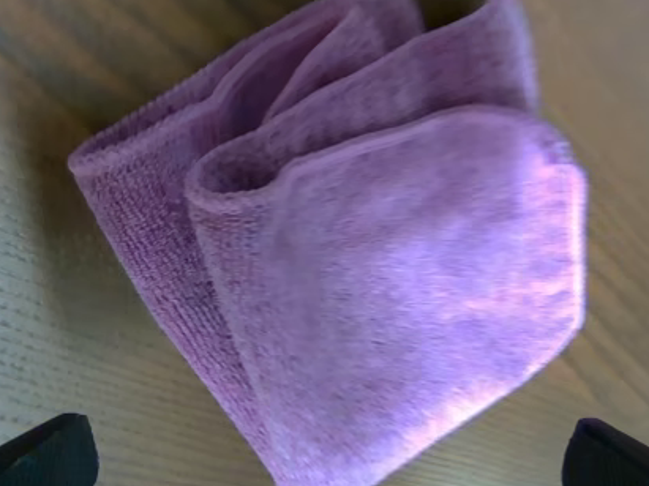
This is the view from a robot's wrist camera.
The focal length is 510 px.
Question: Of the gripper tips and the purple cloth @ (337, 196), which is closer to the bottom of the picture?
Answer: the gripper tips

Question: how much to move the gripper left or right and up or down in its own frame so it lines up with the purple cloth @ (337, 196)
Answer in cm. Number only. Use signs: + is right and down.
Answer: (0.4, -2.5)

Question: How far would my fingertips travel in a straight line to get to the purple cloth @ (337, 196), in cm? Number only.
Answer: 7.2

